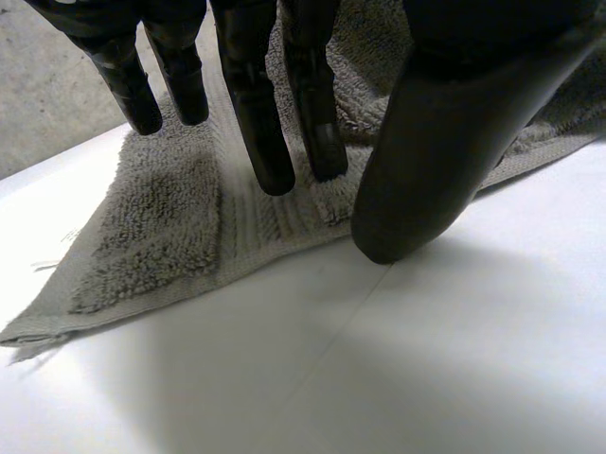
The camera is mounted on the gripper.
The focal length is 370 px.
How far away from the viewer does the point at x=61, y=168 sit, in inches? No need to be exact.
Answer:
Close to 16 inches.
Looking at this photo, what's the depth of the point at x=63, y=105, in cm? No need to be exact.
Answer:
It's 50 centimetres away.
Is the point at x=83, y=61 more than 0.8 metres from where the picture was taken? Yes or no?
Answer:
No
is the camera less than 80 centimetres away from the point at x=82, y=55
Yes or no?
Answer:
Yes
